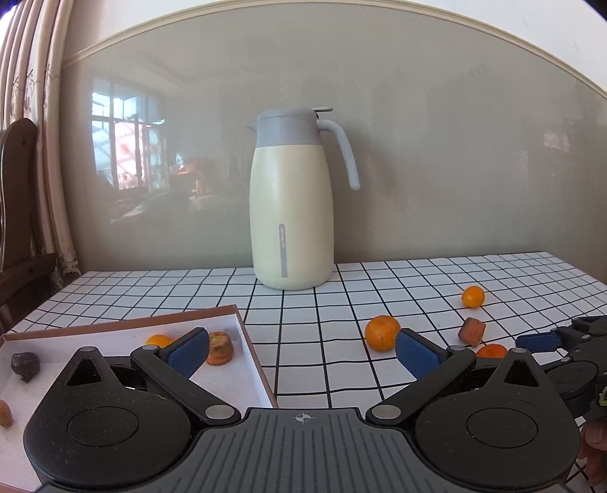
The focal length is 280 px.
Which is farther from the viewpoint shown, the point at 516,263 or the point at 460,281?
the point at 516,263

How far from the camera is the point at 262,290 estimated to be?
43.8 cm

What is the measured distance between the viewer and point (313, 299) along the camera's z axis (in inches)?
15.90

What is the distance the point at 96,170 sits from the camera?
1.621 feet

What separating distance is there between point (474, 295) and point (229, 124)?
50.3 centimetres

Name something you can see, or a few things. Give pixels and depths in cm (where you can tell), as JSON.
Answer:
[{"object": "sliced fruit", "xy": [219, 348], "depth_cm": 26.3}, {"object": "grey lid", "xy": [288, 113], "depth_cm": 35.6}, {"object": "wooden chair", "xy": [19, 228]}, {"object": "brown box", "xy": [121, 322], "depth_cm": 25.8}, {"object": "dark fruit", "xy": [25, 365]}]

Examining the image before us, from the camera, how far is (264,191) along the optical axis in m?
0.394

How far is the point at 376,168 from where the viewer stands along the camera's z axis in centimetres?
50.9

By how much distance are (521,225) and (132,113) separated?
928mm

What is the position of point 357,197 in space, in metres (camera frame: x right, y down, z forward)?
(0.103, -0.123, 0.527)

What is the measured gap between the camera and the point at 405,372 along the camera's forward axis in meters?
0.250

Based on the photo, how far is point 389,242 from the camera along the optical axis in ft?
1.821

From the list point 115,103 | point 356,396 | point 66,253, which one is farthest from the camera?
point 66,253

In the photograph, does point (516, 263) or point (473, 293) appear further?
point (516, 263)

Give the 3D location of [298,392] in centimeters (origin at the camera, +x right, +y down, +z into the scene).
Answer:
(-0.4, 11.7, 23.6)

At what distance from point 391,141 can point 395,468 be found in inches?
21.54

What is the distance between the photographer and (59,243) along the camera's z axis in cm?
49.2

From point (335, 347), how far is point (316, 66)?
0.484 meters
